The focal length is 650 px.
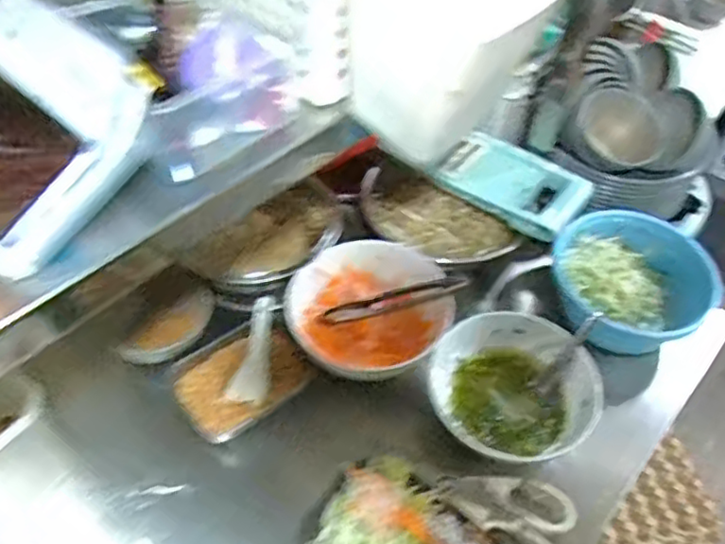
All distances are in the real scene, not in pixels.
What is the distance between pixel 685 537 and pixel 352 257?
1136 millimetres

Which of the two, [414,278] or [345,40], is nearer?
[345,40]

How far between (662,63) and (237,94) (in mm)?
690

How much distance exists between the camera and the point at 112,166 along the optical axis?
1.192 ft

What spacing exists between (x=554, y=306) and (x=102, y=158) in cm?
62.3

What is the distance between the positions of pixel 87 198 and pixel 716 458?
1.611 m

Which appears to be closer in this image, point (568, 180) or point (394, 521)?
point (394, 521)

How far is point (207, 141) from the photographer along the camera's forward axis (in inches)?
16.24

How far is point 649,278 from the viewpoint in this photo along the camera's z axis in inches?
31.53

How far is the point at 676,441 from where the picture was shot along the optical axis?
152.3cm

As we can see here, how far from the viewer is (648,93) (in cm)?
83.5

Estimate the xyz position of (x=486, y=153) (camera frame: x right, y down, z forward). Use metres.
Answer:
(0.161, -0.154, 0.837)

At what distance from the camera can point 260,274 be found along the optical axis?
2.429ft

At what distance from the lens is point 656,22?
3.570ft

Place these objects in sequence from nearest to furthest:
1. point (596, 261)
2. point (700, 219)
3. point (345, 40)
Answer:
point (345, 40) → point (596, 261) → point (700, 219)

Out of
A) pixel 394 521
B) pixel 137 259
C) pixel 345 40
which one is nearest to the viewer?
pixel 345 40

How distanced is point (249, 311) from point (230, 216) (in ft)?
0.355

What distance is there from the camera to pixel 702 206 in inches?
49.10

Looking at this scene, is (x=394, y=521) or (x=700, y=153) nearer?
(x=394, y=521)

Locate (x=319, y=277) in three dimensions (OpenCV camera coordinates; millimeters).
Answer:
(-50, 7, 778)

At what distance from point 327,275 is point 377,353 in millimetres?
113

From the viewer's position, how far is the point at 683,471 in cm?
148.3

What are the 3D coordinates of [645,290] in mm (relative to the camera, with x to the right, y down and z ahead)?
(350, 23, 784)
